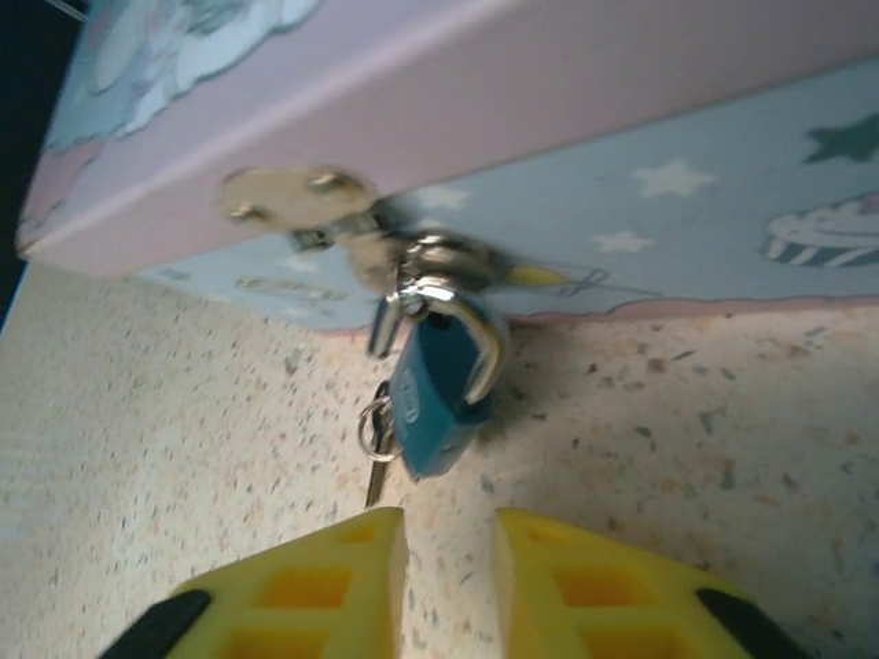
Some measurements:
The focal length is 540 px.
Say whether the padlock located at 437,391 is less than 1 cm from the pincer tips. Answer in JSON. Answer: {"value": false}
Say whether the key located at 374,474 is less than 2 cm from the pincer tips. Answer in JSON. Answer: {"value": false}
